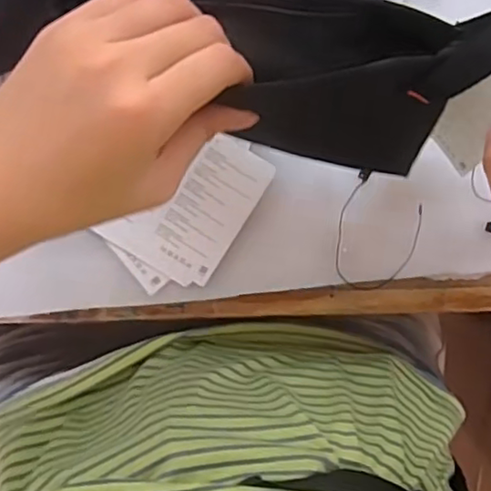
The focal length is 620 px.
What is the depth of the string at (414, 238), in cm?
41.7
